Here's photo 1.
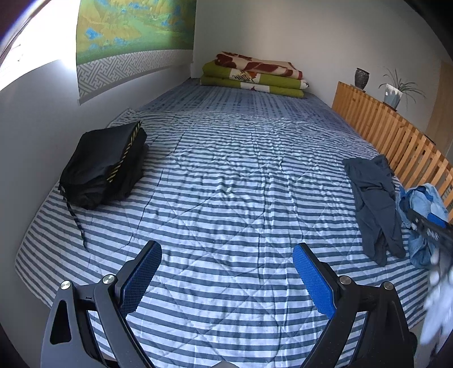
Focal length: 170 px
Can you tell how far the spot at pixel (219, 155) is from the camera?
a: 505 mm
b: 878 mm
a
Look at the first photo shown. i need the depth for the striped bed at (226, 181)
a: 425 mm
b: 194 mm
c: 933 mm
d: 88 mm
a
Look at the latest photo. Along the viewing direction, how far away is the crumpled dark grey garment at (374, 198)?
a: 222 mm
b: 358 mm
b
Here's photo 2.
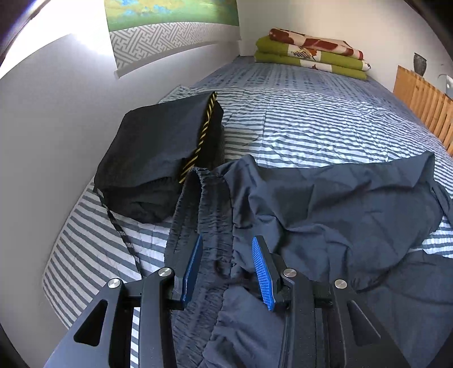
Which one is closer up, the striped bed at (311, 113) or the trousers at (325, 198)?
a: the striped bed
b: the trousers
b
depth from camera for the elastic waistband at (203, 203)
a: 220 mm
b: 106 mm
a
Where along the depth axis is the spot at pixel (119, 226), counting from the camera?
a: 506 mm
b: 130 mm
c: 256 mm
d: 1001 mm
c
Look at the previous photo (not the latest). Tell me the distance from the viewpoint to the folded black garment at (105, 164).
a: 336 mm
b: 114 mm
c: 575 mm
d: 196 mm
a
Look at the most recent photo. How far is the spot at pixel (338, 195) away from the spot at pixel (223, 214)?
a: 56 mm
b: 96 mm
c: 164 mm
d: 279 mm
c
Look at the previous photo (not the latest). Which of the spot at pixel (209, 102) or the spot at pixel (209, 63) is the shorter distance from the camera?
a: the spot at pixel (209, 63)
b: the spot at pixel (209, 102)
b
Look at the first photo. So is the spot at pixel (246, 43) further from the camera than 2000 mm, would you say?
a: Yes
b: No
b
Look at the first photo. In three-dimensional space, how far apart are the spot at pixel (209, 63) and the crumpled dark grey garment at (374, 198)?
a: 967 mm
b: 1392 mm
b
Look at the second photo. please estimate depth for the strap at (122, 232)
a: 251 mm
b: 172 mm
a
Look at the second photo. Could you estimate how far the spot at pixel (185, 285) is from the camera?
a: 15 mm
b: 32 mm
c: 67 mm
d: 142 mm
c
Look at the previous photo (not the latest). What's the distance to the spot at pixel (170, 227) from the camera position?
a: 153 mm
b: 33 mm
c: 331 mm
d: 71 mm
c
